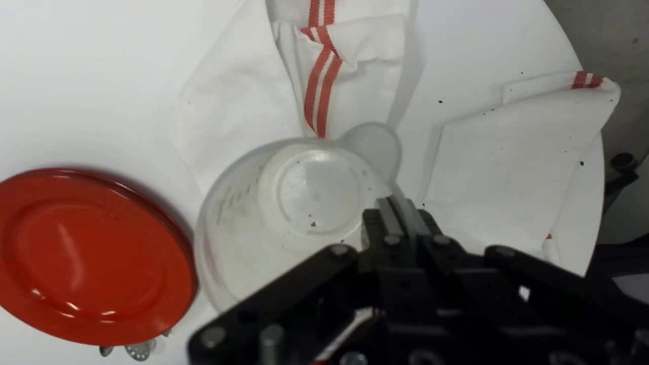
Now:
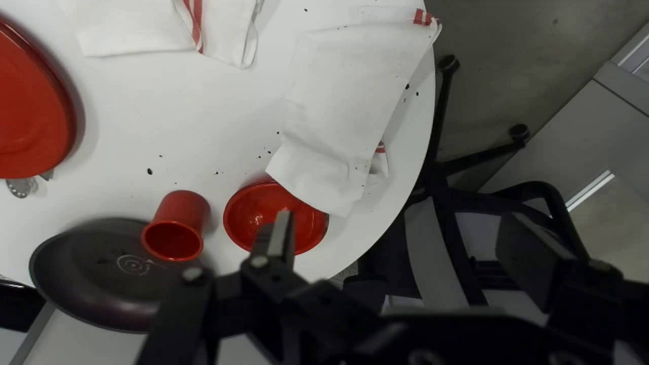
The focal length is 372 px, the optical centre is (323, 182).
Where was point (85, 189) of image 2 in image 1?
hidden
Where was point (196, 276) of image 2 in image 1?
on the gripper
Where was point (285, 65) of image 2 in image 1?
[420, 165]
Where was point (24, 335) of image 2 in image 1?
out of view
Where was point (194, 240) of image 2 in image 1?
out of view
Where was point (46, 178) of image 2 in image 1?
[166, 335]
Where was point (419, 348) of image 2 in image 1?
on the gripper
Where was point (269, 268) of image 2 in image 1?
on the gripper
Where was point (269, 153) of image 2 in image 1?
hidden
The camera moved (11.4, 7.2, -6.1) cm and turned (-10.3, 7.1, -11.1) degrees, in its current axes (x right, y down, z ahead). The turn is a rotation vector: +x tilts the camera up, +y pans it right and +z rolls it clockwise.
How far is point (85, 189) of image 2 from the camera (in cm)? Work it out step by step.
In image 1: hidden, so can't triangulate
Depth by eye ≈ 59.4 cm
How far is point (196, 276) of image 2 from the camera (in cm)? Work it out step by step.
In image 1: it moves with the camera, so can't triangulate
Depth by eye ≈ 10.5 cm
